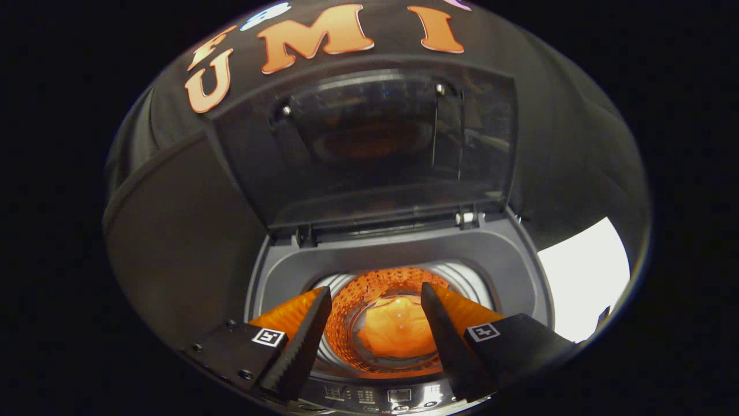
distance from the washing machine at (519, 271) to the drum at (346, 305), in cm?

~24.4 centimeters

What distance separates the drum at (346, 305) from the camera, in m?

~0.232 meters

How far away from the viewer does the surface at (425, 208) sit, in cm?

~25.4 centimeters

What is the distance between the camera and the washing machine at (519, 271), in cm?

~16.8 centimeters

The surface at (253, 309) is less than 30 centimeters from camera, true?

yes

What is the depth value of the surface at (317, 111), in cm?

~17.3 centimeters

